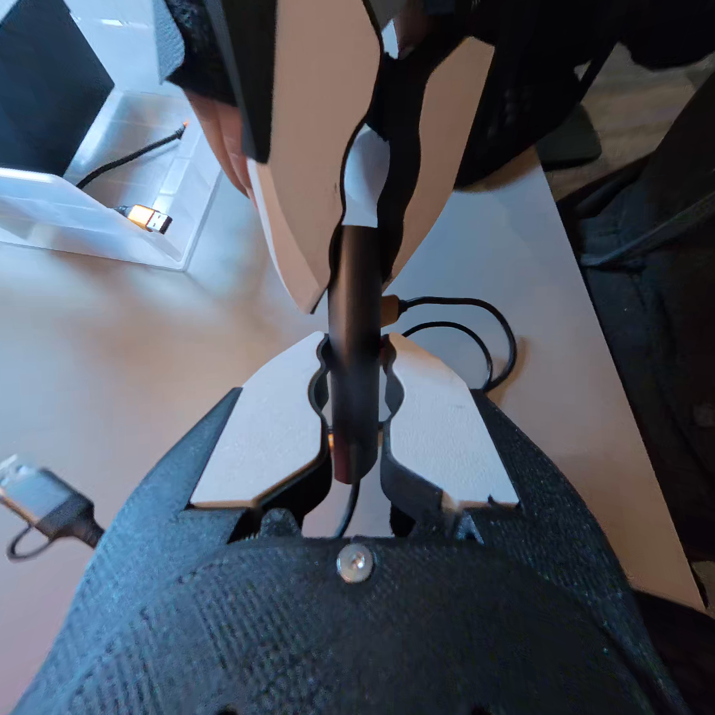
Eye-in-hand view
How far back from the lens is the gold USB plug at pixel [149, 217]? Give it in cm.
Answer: 19.1
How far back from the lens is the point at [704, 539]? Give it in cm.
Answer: 20.1
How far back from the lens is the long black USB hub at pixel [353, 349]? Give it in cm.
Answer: 11.7
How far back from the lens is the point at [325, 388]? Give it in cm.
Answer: 10.8
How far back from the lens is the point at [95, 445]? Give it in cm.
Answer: 21.2
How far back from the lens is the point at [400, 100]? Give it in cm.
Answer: 9.7
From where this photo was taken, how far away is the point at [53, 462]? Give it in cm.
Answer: 21.0
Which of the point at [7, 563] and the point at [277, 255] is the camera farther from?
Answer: point at [7, 563]
